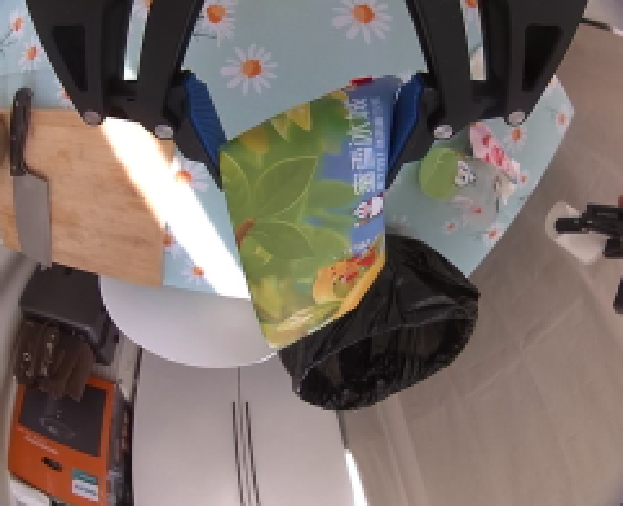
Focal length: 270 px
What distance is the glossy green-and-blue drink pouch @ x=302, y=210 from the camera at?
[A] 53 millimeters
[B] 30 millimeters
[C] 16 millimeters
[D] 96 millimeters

D

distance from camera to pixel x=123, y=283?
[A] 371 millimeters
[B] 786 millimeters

A

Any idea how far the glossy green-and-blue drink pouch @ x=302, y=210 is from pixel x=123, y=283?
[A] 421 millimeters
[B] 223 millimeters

A

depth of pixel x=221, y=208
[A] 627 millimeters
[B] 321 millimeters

B

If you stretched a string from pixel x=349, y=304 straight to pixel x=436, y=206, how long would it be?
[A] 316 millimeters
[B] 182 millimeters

A

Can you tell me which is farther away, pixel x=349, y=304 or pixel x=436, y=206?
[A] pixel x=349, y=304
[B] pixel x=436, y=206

B

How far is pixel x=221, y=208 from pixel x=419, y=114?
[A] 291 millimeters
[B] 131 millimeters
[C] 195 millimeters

A

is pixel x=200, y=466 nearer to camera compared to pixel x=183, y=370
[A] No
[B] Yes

B

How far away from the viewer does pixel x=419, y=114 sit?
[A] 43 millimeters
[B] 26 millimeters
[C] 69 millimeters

C

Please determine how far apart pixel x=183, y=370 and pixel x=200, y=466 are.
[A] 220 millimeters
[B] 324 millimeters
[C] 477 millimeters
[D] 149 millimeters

C

